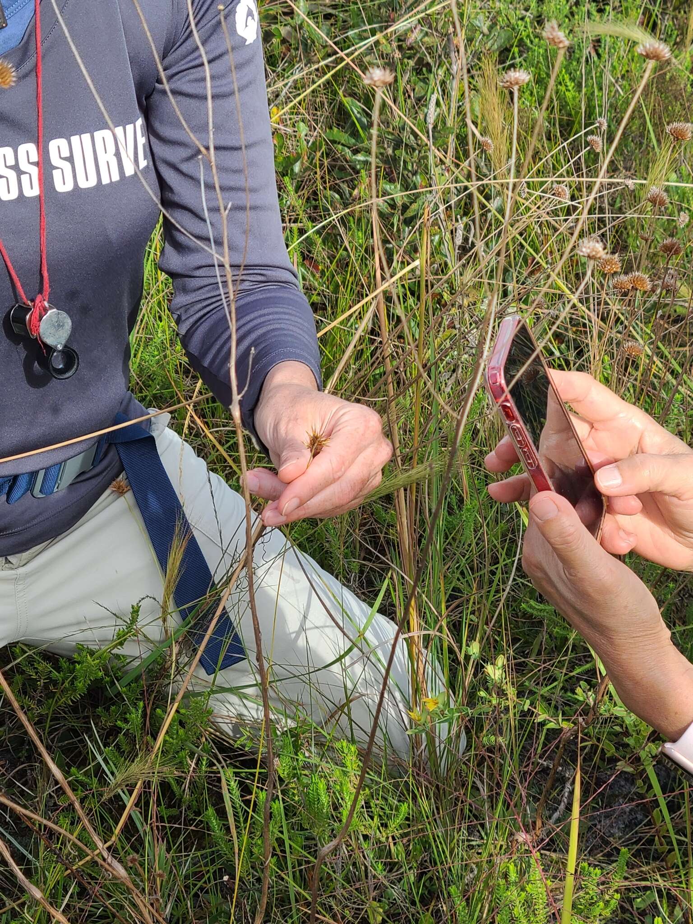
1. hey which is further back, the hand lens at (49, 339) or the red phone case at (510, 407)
the hand lens
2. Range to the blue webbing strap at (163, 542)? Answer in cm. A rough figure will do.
107 cm
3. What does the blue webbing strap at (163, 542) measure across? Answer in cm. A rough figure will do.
3 cm
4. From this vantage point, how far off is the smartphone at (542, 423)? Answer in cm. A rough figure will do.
88 cm
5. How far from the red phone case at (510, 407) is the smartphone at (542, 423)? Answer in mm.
109 mm
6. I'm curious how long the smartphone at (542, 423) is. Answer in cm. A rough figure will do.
15 cm
